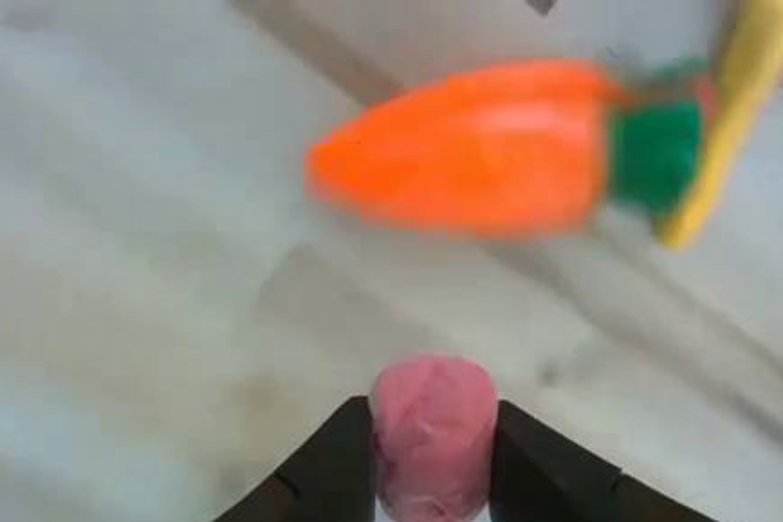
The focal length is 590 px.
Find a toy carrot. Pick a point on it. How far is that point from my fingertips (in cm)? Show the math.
Where the fingertips would meet: pixel (446, 427), depth ≈ 10.9 cm
Toy carrot: pixel (491, 156), depth ≈ 13.8 cm
Ahead = object depth − fingertip depth = 13.8 − 10.9 = 2.9 cm
Right of the fingertips ≈ 1.3 cm
Down from the fingertips ≈ -5.9 cm
Straight-line distance = √(ahead² + right² + down²) = √(2.9² + 1.3² + (-5.9)²) = 6.7 cm
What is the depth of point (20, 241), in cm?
16.7
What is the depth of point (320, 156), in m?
0.153
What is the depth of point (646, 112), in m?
0.134
